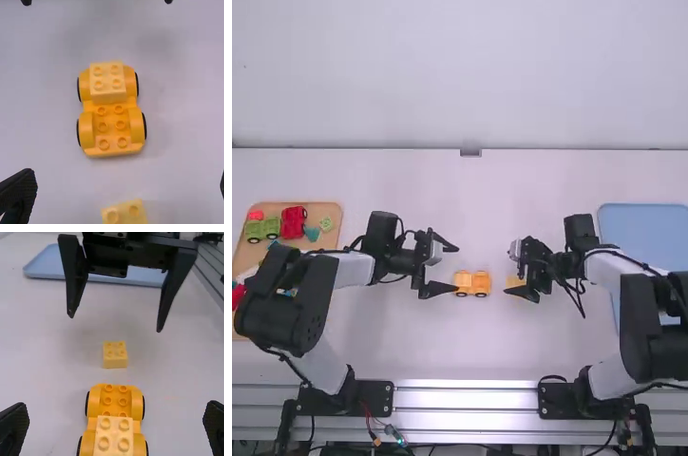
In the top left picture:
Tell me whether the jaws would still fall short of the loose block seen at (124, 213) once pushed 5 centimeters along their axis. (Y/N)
N
